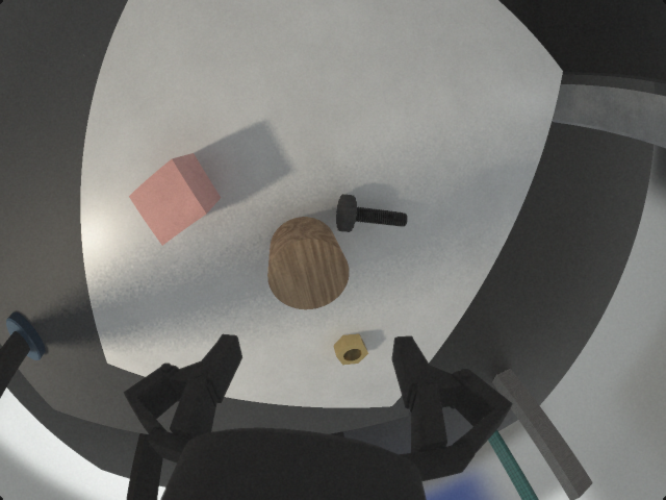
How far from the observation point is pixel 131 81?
12.7 centimetres

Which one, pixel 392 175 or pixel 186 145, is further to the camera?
pixel 392 175

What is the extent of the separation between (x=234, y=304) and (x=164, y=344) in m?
0.11

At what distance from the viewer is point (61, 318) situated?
19.4cm

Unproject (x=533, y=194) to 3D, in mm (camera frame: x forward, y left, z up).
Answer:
(1059, -1067, 297)

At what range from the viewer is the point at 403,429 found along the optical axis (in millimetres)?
1920

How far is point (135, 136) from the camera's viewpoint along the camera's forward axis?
14.8 centimetres

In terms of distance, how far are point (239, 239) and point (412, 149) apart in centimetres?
16.2

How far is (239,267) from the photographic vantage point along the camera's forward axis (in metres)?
0.21

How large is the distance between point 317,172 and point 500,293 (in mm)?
1554

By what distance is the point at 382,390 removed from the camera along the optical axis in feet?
1.11

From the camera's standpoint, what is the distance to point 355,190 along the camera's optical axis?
204 mm

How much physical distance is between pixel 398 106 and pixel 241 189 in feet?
0.46

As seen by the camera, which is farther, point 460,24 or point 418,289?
point 418,289

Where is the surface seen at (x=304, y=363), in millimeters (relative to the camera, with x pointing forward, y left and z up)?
(280, 34, -132)

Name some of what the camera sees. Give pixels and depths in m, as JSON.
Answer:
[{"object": "cylinder", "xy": [306, 265], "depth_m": 0.172}, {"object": "bolt", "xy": [349, 215], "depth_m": 0.182}, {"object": "nut", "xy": [349, 344], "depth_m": 0.258}, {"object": "block", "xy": [175, 197], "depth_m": 0.139}]

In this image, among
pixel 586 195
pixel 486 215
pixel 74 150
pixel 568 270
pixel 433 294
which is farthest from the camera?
pixel 568 270

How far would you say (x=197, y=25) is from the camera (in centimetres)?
12.1
